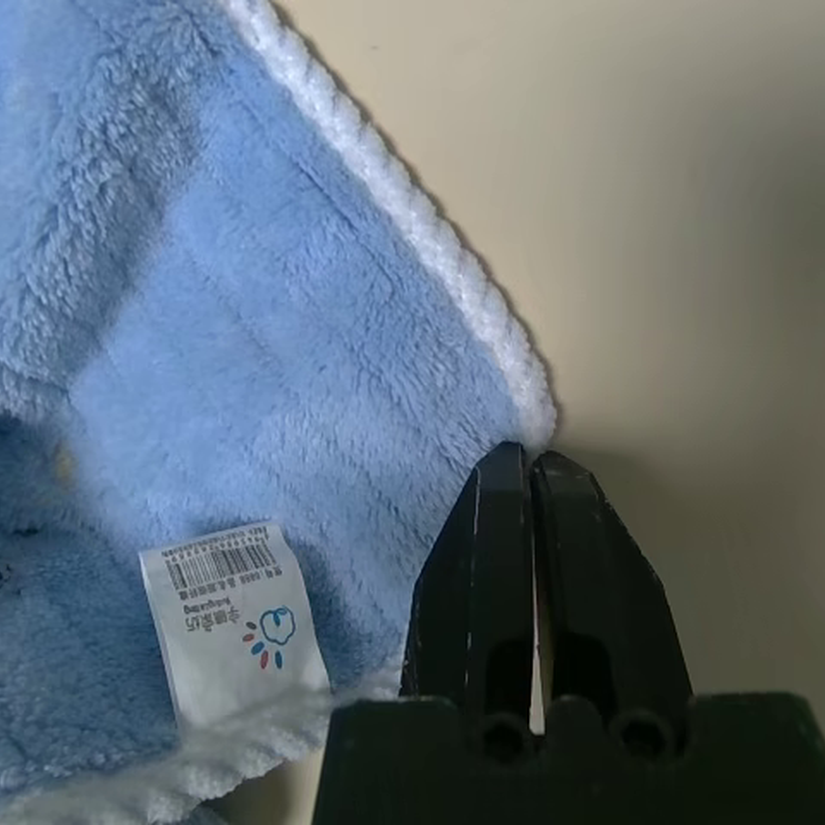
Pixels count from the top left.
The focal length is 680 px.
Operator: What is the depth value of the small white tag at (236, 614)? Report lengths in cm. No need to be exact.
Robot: Approx. 11 cm
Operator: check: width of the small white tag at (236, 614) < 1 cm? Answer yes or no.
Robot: No
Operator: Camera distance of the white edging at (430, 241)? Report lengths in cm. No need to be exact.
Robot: Approx. 11 cm
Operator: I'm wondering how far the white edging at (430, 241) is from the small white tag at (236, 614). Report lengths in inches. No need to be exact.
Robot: Approx. 3 in
